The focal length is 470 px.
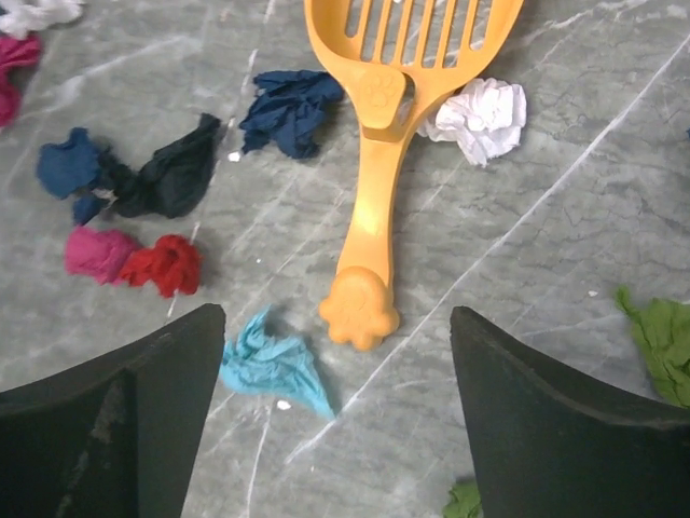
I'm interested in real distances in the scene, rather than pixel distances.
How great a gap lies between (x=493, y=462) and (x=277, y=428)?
18.3 cm

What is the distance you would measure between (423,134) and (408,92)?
0.080 ft

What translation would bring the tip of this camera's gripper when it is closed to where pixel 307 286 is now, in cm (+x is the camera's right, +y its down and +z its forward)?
(-1.7, -0.3, 10.9)

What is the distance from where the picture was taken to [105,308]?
0.951ft

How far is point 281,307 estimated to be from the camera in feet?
0.86

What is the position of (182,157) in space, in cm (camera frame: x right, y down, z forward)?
(-8.9, -5.6, 25.8)

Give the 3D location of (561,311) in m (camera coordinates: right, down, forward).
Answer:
(0.106, 0.026, 0.227)

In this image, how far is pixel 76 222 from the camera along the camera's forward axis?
0.886ft

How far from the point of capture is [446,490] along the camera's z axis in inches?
9.52

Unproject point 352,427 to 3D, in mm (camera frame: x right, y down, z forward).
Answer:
(4, 91, 254)

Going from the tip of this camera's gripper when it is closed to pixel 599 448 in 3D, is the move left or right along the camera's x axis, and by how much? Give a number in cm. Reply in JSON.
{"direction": "right", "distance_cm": 3.6}

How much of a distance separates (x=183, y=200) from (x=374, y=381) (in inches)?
5.78

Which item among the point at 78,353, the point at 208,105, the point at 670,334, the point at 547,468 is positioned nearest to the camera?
the point at 547,468

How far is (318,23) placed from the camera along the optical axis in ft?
0.75

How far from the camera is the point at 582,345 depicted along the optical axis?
22.5cm

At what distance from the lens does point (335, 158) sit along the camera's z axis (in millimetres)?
253

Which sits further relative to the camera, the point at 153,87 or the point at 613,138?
the point at 153,87

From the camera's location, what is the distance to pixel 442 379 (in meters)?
0.24

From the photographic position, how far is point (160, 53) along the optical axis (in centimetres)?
27.8

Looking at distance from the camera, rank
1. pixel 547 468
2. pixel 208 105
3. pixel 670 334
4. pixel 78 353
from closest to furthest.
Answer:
pixel 547 468 → pixel 670 334 → pixel 208 105 → pixel 78 353

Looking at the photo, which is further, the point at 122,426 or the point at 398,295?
the point at 398,295

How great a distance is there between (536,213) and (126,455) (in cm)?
20.5

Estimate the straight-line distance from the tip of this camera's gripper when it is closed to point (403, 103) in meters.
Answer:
0.11

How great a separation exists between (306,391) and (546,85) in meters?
0.20

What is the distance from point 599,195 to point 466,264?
71 mm

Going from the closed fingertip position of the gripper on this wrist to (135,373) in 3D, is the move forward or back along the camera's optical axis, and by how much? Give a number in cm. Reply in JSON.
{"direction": "back", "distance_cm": 5.8}

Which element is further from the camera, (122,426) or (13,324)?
(13,324)
